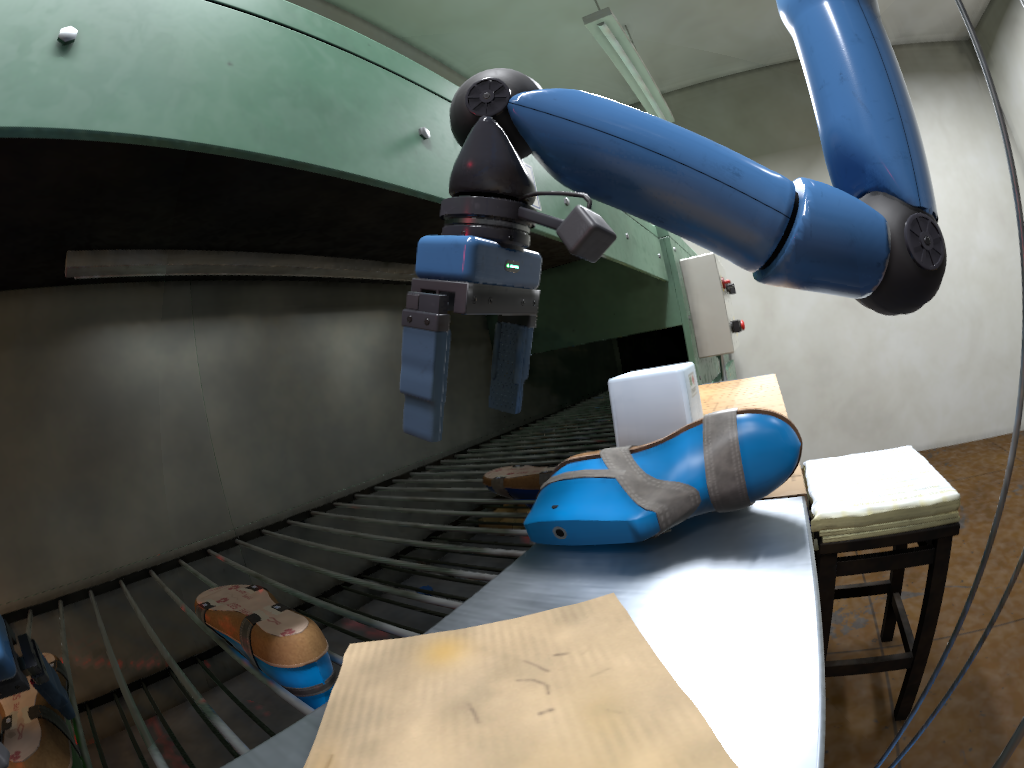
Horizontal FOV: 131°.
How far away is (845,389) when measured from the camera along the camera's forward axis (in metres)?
2.191

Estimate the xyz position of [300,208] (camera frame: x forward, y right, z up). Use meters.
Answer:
(0.645, -0.348, 0.289)

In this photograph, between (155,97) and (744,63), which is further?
(744,63)

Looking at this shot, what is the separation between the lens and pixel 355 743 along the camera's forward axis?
6.12 inches

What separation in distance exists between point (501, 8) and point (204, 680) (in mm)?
2606

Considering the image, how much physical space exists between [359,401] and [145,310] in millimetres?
614

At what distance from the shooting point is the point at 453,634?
0.254 metres

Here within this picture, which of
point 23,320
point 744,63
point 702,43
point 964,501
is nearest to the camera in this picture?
point 23,320

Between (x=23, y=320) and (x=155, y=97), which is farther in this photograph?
(x=23, y=320)

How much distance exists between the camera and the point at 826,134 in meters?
0.255

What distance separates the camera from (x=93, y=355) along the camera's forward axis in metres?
0.593

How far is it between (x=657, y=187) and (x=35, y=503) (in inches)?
39.98

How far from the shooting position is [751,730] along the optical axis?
128 millimetres

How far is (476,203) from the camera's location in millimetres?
276

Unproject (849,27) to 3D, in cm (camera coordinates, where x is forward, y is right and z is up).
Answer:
(20.0, 26.6, 28.1)

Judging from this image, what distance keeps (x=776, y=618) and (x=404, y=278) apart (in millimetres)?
1155

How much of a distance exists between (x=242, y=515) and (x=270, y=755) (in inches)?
33.04

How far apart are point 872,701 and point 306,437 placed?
1564 mm

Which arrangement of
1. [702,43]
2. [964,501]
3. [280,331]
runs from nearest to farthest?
[280,331], [964,501], [702,43]

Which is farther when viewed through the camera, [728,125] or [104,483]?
[728,125]

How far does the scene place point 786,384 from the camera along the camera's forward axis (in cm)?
239.2

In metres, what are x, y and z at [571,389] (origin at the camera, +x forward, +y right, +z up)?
(2.303, 0.307, -0.028)

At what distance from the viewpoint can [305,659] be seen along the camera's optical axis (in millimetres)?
315
